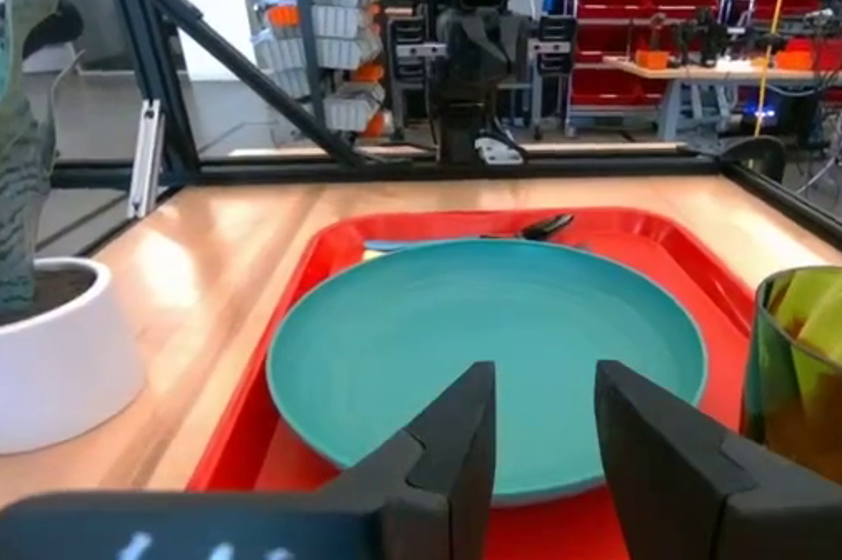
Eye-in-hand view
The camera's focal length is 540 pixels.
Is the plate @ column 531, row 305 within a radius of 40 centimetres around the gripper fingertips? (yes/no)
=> yes
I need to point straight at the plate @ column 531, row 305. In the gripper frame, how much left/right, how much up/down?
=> right: 2.0 centimetres, down: 10.1 centimetres
